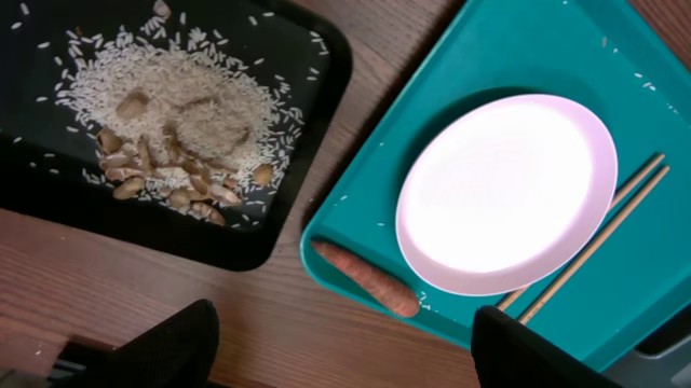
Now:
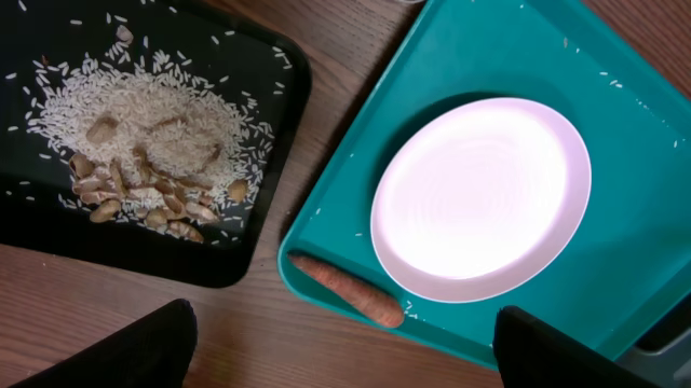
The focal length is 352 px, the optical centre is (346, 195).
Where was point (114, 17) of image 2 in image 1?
out of view
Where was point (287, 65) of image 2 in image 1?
[323, 51]
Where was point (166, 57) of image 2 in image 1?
[202, 35]
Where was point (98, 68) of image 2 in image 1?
[133, 42]
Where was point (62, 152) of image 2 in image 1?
[89, 126]
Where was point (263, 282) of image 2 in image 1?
[279, 268]
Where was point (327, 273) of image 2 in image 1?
[348, 260]
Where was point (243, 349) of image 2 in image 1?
[254, 333]
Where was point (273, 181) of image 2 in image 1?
[301, 168]
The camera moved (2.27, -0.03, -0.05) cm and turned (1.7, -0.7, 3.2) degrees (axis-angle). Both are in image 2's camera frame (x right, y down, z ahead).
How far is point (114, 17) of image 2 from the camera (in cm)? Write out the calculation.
Match in image 1: out of view, so can't triangulate
Depth ≈ 21.5 cm
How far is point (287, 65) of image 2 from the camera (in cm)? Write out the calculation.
Match in image 1: (323, 51)
Lens distortion: small
Without the rotation = (323, 51) rotated by (-1.7, 0.7, -3.2) degrees = (320, 65)
Parallax in x = 320 − 287 = 33 px
Pixels from centre = 320 − 346 = -26 px
Depth = (focal length × move right − pixels from centre × move ahead) / parallax = (352 × 2.27 − (-26) × (-0.05)) / 33 = (799.04 − 1.3) / 33 = 797.74 / 33 = 24.2 cm
